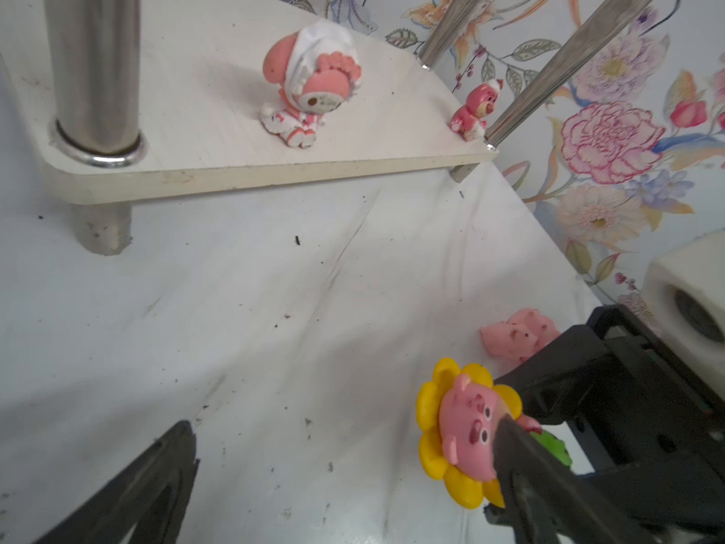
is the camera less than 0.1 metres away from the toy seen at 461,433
no
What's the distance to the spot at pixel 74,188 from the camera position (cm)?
11.0 centimetres
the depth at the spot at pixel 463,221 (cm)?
43.1 centimetres
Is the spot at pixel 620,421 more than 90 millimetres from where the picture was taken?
yes
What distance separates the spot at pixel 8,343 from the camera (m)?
0.120 metres
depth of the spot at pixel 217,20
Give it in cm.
21.0 centimetres
